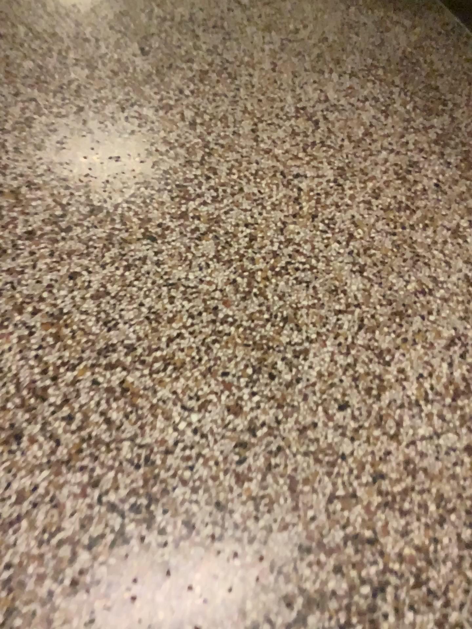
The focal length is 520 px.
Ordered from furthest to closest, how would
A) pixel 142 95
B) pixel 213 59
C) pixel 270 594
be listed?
pixel 213 59
pixel 142 95
pixel 270 594

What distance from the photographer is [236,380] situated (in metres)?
1.27

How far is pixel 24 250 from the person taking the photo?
145cm

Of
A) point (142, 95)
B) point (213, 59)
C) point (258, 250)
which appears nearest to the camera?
point (258, 250)

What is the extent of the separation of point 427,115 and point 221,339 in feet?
4.42

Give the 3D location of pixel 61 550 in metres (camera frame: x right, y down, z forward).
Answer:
(-0.34, 0.48, 1.02)

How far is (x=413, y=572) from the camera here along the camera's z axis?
1.05 m

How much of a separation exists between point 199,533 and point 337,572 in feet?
0.94

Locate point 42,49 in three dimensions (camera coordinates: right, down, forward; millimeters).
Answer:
(-767, -1028, 2053)

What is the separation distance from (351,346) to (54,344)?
759 millimetres

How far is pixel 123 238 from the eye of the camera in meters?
1.51

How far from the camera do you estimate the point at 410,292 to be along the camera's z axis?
1487 mm

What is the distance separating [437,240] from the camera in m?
1.62

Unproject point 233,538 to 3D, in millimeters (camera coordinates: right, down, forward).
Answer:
(-3, 471, 1057)

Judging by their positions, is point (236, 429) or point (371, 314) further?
point (371, 314)

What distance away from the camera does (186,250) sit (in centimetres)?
150

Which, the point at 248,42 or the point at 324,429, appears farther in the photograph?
the point at 248,42

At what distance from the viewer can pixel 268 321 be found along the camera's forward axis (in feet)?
4.54

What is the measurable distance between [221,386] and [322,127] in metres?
1.14

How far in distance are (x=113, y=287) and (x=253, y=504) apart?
670mm

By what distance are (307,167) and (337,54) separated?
31.3 inches

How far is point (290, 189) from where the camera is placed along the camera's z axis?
67.0 inches

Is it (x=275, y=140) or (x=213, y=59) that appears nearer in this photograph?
(x=275, y=140)
